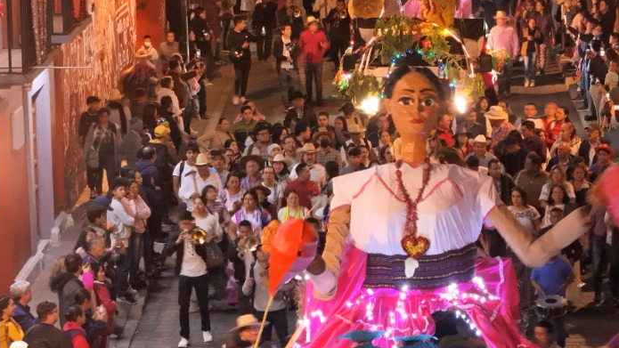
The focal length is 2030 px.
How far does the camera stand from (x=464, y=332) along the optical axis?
16799mm

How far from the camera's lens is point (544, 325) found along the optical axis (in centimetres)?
1747

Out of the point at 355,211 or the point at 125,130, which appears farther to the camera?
the point at 125,130

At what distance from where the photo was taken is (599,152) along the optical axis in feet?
81.3

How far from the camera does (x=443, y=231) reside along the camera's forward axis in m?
15.2

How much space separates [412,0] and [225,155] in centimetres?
659

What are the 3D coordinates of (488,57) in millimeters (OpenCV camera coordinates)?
(2858, -1864, 32343)

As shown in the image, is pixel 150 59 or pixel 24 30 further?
pixel 150 59

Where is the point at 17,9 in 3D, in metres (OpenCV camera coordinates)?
(-3.68, -2.08, 25.83)

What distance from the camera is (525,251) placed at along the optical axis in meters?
14.5

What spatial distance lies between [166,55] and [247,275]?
1271cm

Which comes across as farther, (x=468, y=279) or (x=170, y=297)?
(x=170, y=297)

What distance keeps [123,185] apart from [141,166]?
1.84 m

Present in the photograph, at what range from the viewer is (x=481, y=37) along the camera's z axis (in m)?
35.2

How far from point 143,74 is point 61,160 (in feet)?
11.6

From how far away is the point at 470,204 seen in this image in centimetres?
1523

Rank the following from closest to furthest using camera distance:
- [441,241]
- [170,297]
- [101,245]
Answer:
[441,241] → [101,245] → [170,297]

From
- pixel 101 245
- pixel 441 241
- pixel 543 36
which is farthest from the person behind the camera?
pixel 543 36

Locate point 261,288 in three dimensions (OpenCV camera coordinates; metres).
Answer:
(-0.51, 1.22, 21.56)

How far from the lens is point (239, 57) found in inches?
1452

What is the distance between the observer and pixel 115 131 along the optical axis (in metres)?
28.4

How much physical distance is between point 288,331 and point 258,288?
3.32ft

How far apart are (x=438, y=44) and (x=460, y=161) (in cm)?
565
